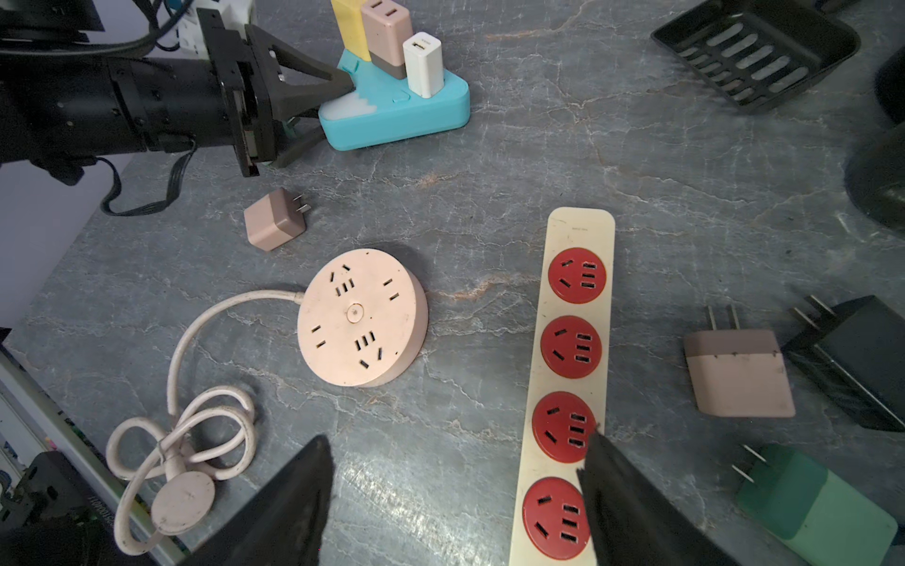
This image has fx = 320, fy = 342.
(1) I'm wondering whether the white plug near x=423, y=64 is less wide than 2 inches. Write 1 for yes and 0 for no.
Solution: 1
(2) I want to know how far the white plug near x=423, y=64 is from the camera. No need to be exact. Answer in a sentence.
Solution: From the look of it, the white plug near x=423, y=64 is 10 inches from the camera.
